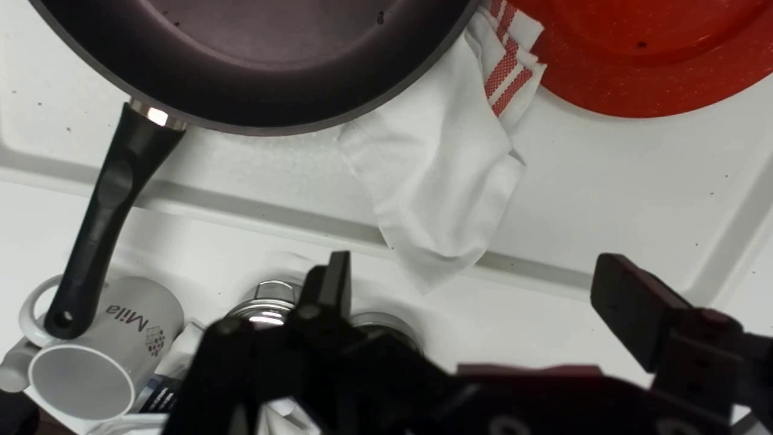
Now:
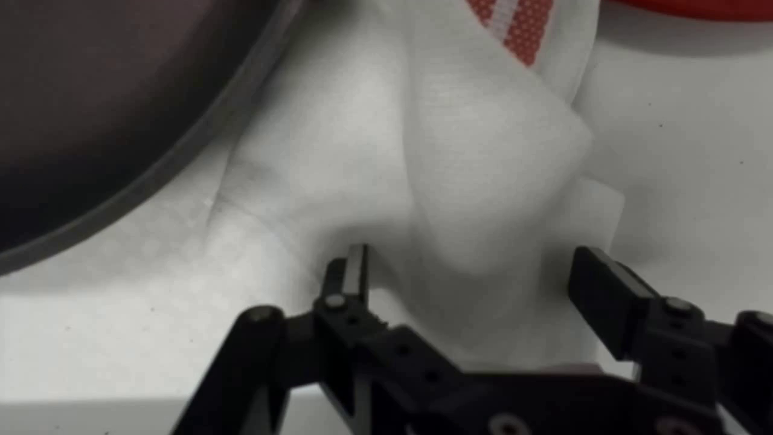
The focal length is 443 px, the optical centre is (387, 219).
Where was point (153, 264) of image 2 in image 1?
[302, 142]
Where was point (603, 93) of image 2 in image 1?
[536, 121]
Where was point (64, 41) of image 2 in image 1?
[297, 24]
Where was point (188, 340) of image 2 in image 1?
[307, 184]
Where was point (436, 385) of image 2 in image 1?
on the gripper
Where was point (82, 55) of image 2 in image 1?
[303, 33]
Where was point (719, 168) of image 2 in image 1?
[575, 168]
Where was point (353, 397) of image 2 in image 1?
on the gripper
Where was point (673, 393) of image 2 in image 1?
on the gripper
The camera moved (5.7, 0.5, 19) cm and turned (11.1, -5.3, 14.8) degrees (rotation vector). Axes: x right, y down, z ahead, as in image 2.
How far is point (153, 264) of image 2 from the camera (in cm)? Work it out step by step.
Match in image 1: (302, 142)
Lens distortion: small
Without the rotation = (302, 142) rotated by (-11.1, 5.3, -14.8) degrees = (339, 247)
Disparity in x = 339 - 153 = 186 px
Pixels from centre = 339 - 387 = -48 px
Depth = (focal length · move right - pixels from centre · move ahead) / disparity = (443 · 5.7 - (-48) · 19) / 186 = (2525.1 - (-912)) / 186 = 3437.1 / 186 = 18.5 cm
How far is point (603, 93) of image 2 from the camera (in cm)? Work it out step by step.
Match in image 1: (536, 121)
Lens distortion: small
Without the rotation = (536, 121) rotated by (-11.1, 5.3, -14.8) degrees = (558, 166)
Disparity in y = 166 - 93 = 73 px
Pixels from centre = 166 - 219 = -53 px
Depth = (focal length · move down - pixels from centre · move ahead) / disparity = (443 · 0.5 - (-53) · 19) / 73 = (221.5 - (-1007)) / 73 = 1228.5 / 73 = 16.8 cm
